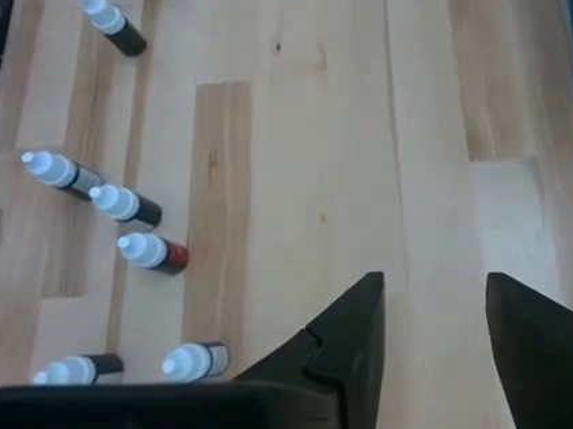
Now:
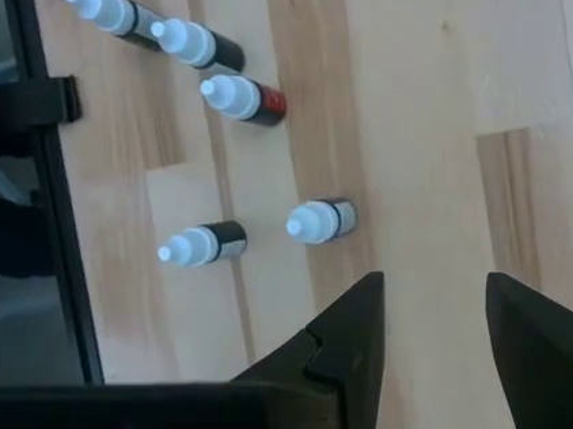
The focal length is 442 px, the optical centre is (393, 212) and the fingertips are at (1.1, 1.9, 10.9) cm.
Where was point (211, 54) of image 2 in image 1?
[133, 213]
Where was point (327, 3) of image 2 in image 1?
[238, 187]
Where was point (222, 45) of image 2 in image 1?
[144, 206]
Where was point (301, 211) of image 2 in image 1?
[179, 352]
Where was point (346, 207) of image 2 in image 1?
[221, 350]
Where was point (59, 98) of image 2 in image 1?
out of view
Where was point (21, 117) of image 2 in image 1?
out of view
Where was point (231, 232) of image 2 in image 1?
[110, 365]
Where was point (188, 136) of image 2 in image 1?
[92, 274]
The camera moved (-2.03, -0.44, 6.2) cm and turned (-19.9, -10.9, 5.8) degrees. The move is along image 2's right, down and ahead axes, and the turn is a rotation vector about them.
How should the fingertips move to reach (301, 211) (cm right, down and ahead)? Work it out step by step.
In image 1: (179, 352)
Lens distortion: small, but the parallax is too slight for a reliable depth
Depth by eye ≈ 17.8 cm
Right of the camera = (x - centre x) × depth / focal length = (301 - 393) × 17.8 / 442 = -3.7 cm
Down from the camera = (y - centre y) × depth / focal length = (211 - 212) × 17.8 / 442 = 0.0 cm
From the fingertips = (right, down, depth) - fingertips = (-3.7, 0.0, 17.8) - (1.1, 1.9, 10.9) = (-4.8, -1.9, 6.9) cm
Is that point where the fingertips would close? no
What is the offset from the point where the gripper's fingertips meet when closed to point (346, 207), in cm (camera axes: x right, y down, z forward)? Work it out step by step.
In image 1: (221, 350)
Lens distortion: small, but the parallax is too slight for a reliable depth
Depth by eye ≈ 20.5 cm
Right of the camera = (x - centre x) × depth / focal length = (346 - 393) × 20.5 / 442 = -2.2 cm
Down from the camera = (y - centre y) × depth / focal length = (207 - 212) × 20.5 / 442 = -0.2 cm
From the fingertips = (right, down, depth) - fingertips = (-2.2, -0.2, 20.5) - (1.1, 1.9, 10.9) = (-3.3, -2.1, 9.6) cm
Is that point where the fingertips would close? no
